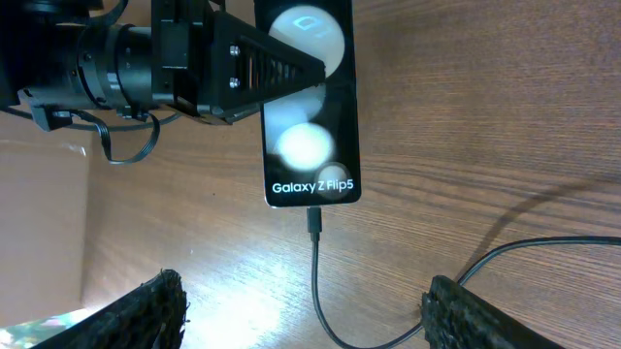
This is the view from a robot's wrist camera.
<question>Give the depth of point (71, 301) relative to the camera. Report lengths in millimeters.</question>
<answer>775 mm.</answer>
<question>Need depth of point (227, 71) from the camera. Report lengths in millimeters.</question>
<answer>205 mm.</answer>
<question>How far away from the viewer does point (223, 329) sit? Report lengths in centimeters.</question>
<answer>42.5 cm.</answer>
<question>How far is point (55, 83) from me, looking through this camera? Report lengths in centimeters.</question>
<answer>20.2 cm.</answer>
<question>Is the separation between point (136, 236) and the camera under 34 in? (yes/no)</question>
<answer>Yes.</answer>
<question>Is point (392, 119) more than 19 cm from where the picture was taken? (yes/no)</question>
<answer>Yes.</answer>
